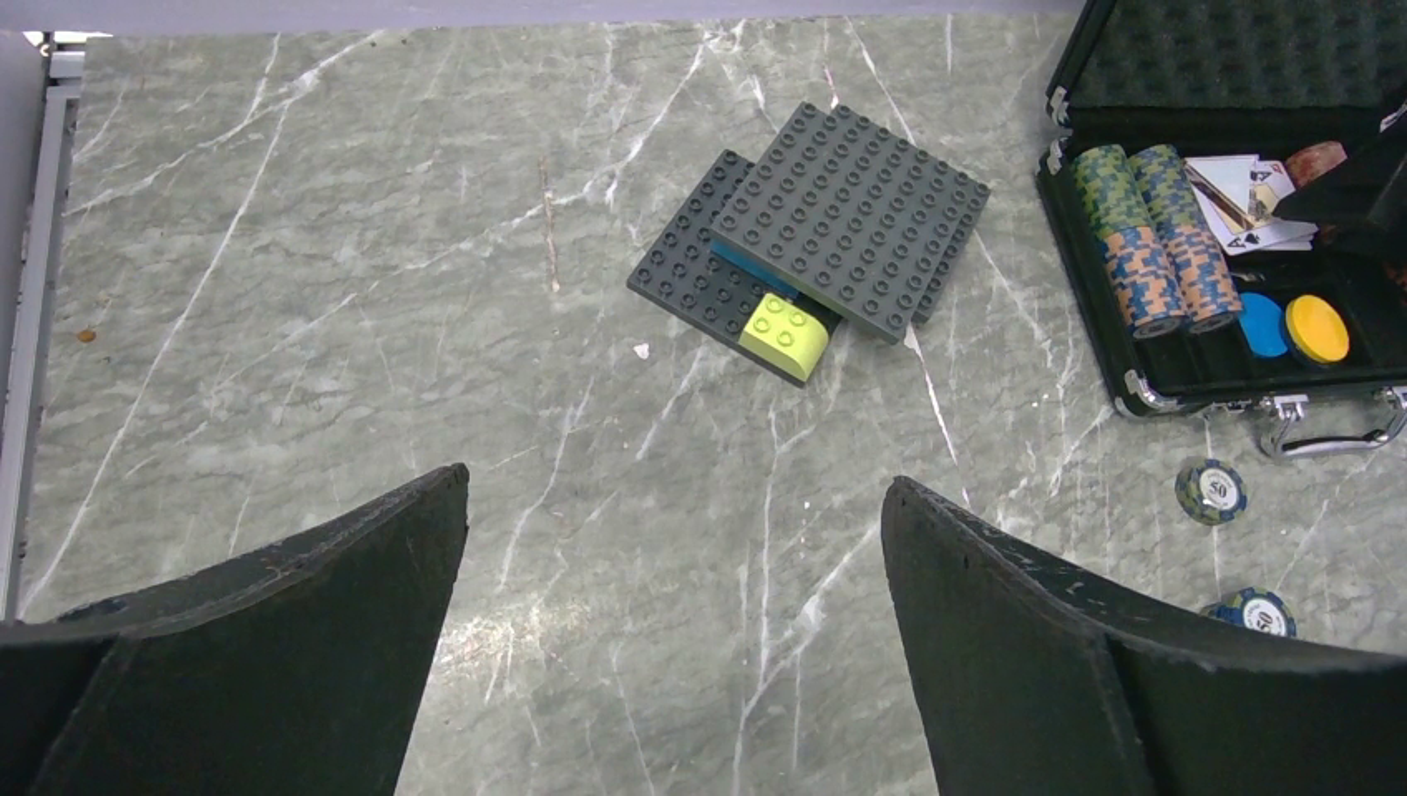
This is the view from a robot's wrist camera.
the yellow-green brick est. width = 4.8 centimetres.
d(the blue disc located at (1263, 315), the case handle located at (1286, 407)) = 8.3 centimetres.
farther from camera (the yellow-green brick vs the yellow disc located at (1316, 327)) = The yellow disc.
